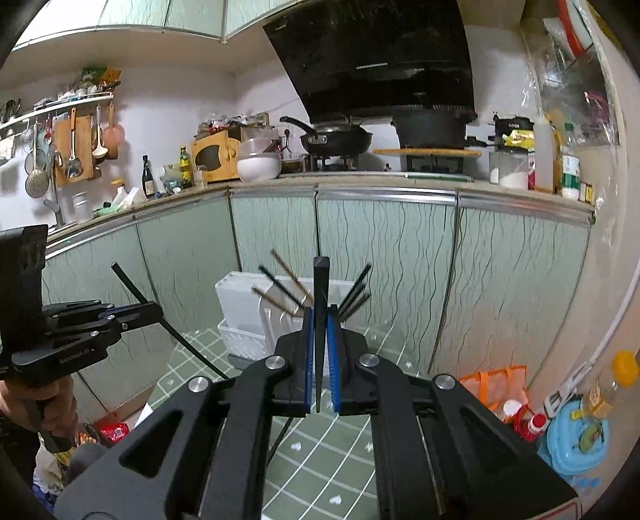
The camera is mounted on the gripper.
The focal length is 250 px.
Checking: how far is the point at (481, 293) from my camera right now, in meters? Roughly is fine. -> 0.59m
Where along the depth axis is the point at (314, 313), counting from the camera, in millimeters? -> 115mm
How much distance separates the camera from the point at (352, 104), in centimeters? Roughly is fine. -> 108cm
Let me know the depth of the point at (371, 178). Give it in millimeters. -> 695mm
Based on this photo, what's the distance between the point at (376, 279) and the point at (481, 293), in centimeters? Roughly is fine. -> 34cm
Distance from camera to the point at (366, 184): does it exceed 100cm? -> nope
